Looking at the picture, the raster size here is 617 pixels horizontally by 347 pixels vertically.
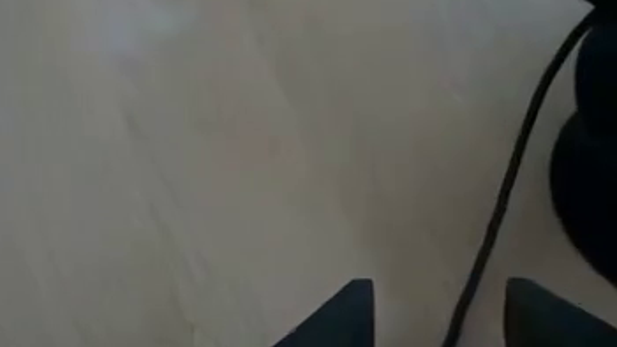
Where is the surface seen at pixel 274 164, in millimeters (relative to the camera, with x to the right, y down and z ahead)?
(-8, -2, 149)

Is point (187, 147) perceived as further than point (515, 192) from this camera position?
Yes

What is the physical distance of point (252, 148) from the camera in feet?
0.50

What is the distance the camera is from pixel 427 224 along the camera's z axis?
13.1 cm

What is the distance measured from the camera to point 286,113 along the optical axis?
6.22 inches

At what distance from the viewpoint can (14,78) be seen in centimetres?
18.7

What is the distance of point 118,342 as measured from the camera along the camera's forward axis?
130 mm

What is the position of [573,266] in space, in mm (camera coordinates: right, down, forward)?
(58, 20, 117)

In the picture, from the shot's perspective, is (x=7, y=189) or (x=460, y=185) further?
(x=7, y=189)

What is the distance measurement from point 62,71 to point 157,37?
1.17 inches

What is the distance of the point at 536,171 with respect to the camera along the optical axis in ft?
0.43

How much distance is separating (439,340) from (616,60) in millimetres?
67

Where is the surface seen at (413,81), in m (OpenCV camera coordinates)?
(0.029, -0.025, 0.156)

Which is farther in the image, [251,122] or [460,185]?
[251,122]

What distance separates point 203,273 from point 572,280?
8.3 cm

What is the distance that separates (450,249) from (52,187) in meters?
0.10

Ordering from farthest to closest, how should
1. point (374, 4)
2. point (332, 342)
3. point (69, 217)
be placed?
point (374, 4)
point (69, 217)
point (332, 342)

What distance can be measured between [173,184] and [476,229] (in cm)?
7.7

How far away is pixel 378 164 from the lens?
0.14 metres

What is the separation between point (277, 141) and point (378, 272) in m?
0.05

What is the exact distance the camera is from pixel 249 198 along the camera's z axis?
14.5cm

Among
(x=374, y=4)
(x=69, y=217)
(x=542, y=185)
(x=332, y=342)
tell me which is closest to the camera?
(x=332, y=342)

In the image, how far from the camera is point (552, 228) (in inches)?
4.86
